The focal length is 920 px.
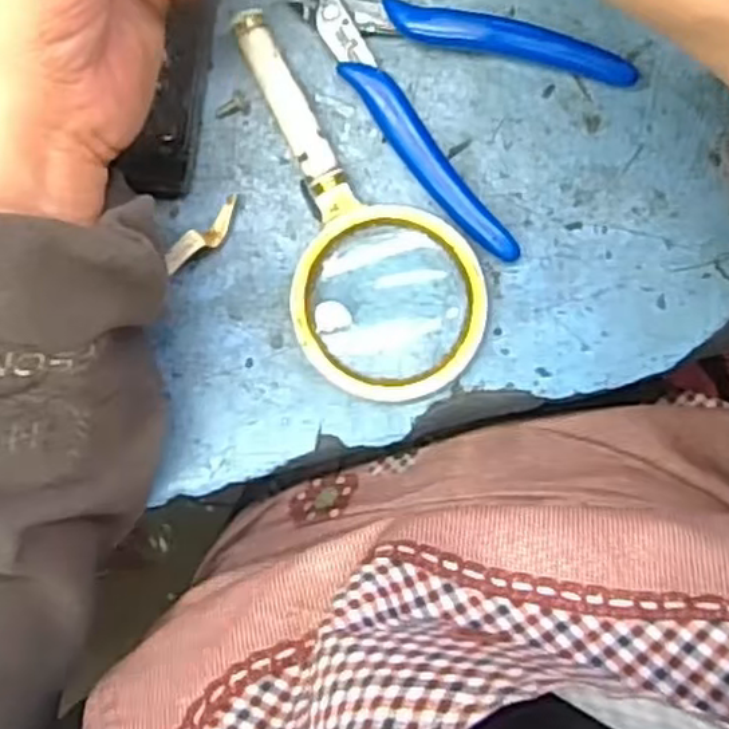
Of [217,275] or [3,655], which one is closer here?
[3,655]

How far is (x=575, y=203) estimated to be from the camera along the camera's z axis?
1.075 ft

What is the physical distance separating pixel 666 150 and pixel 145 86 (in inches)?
7.19

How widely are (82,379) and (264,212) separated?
0.331 feet

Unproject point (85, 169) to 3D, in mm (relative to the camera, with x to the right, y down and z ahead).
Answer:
(-85, -59, 266)

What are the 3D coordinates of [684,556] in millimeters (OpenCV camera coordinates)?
(93, 54, 288)

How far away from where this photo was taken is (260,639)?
0.961ft

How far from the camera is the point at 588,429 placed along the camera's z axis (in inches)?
14.84

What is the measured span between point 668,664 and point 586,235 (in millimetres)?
140

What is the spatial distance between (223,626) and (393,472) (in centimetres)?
9.8

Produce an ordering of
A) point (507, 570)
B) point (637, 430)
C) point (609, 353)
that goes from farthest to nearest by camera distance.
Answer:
point (637, 430)
point (609, 353)
point (507, 570)

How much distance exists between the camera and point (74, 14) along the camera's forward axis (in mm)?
231

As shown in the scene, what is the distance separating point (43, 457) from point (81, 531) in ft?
0.132

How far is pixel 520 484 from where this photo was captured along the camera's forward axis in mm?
360

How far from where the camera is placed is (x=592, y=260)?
1.079 ft

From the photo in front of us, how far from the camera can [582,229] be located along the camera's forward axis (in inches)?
12.92

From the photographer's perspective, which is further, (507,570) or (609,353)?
(609,353)

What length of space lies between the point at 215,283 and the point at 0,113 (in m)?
0.121

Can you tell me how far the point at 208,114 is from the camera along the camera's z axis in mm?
335

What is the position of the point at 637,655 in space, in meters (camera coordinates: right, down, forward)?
(0.074, 0.077, 0.270)

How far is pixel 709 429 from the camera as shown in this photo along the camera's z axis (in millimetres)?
391

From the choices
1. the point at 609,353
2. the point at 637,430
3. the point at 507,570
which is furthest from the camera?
the point at 637,430
